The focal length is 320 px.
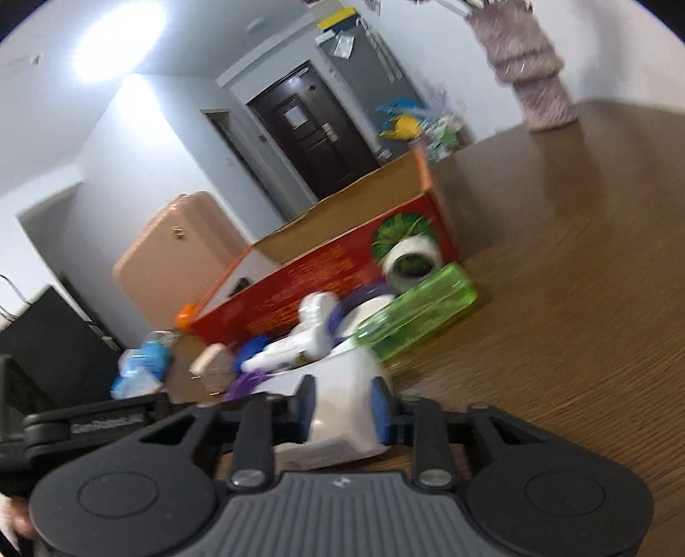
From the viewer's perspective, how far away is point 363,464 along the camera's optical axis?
0.152 m

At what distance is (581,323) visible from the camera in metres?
0.141

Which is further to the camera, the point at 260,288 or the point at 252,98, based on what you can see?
the point at 252,98

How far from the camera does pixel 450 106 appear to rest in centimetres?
164.9

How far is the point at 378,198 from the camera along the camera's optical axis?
0.440m

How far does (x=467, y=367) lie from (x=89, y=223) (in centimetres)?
406.7

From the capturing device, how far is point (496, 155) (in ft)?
1.332

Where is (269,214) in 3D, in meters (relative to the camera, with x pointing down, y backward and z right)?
(-1.025, -3.304, -0.810)

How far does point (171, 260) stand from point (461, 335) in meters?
0.595

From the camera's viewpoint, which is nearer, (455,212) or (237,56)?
(455,212)

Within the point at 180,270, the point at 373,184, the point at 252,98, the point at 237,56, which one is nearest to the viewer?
the point at 373,184

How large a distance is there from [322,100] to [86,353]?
176.18 inches

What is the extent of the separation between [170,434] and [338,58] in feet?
10.153

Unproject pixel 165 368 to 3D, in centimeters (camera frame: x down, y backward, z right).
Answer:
(11.2, -52.2, -33.5)

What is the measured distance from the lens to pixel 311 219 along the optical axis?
1.557 feet

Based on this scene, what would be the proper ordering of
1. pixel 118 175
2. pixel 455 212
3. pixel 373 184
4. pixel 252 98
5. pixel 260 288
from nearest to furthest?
pixel 260 288 < pixel 455 212 < pixel 373 184 < pixel 118 175 < pixel 252 98

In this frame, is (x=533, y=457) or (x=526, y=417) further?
(x=526, y=417)

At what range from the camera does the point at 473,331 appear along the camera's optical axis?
0.627 ft

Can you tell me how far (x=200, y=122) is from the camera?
2.685m

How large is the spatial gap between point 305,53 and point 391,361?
480.0 cm

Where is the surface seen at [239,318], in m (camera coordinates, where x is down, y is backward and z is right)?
(0.010, -0.321, -0.109)

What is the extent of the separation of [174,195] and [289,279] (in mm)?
2910

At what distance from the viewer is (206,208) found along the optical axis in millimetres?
602
